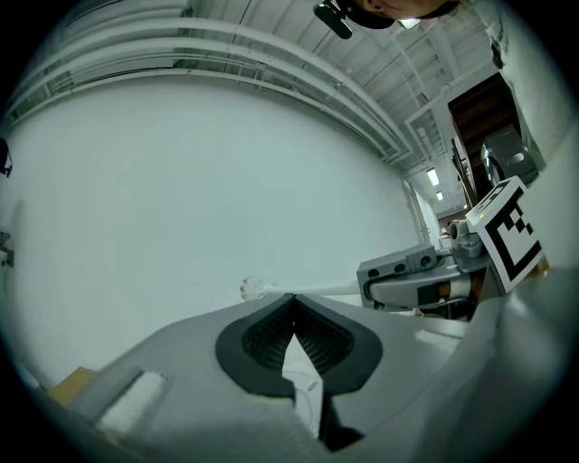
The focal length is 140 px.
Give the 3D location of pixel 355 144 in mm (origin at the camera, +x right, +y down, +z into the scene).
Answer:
(805, -1037, 1421)

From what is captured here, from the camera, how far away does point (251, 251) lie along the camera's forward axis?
567 mm

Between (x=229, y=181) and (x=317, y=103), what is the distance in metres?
1.154

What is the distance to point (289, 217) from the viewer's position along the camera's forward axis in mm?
703

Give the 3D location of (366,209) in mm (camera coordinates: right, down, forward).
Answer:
(675, -170, 1104)

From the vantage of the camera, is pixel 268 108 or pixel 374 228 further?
pixel 374 228

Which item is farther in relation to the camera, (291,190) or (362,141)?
(362,141)

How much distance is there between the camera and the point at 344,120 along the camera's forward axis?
118.3 centimetres

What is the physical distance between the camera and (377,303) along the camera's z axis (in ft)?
0.424

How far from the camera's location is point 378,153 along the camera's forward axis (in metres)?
1.736

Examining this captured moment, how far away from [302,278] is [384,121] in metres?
1.925

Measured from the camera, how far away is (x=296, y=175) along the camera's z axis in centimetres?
80.2

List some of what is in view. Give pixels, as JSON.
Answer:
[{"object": "brush", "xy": [261, 288]}]

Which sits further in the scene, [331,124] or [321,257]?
[331,124]

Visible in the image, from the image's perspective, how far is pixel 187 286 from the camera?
1.360 feet

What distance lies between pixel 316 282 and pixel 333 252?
213 mm

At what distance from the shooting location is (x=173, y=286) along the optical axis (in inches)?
15.30

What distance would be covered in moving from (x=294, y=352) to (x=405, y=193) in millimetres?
2894
